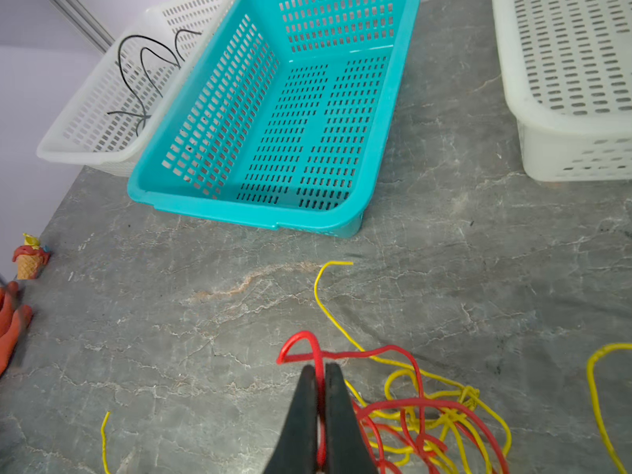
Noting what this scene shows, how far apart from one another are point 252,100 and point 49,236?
46.8 centimetres

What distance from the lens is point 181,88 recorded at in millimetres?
336

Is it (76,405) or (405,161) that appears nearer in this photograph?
(405,161)

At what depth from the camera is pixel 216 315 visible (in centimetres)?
30.6

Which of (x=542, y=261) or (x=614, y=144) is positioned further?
(x=542, y=261)

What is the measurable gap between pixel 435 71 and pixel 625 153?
0.728 ft

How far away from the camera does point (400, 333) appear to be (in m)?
0.232

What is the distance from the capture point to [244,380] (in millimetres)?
266

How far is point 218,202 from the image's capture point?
0.221m

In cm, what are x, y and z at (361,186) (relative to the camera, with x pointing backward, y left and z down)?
(-17.6, -3.0, -3.2)

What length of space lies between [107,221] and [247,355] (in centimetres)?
37.0

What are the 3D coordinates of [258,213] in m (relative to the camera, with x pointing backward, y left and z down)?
(-0.201, 0.043, -0.017)

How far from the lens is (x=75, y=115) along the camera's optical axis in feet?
1.454

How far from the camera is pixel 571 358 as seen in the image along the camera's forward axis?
188 millimetres

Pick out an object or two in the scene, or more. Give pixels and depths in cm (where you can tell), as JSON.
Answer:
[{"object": "small ice-cream toy", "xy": [29, 263], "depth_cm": 45.3}, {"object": "red cable", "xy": [315, 348]}]

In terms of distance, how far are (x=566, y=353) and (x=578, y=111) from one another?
20.6 centimetres

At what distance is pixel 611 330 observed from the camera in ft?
0.610

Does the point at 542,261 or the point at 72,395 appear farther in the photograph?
the point at 72,395
